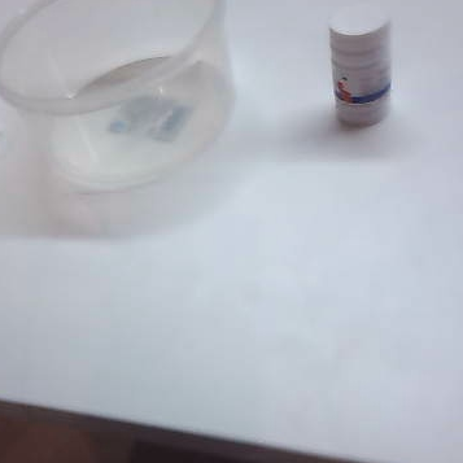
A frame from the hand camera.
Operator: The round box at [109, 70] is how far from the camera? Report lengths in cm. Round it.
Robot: 47 centimeters
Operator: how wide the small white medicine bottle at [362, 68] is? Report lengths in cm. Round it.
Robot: 3 centimeters
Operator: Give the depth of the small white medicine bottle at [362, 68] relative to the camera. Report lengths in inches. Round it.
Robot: 13 inches
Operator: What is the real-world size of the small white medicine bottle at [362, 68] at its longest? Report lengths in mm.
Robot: 68 millimeters
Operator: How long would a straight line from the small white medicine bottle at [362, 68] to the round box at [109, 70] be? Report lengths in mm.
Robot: 216 millimeters
